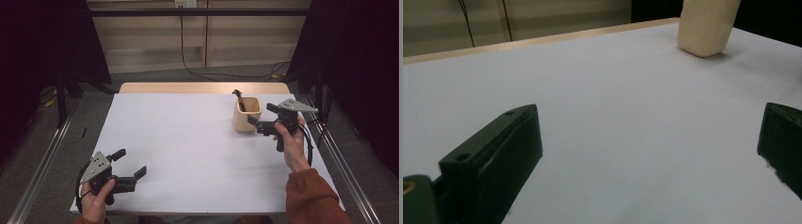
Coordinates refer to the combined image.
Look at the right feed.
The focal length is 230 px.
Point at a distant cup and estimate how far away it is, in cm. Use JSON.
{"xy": [708, 22], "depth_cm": 40.5}
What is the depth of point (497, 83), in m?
0.314
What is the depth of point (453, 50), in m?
0.442
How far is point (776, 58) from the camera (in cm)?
47.4
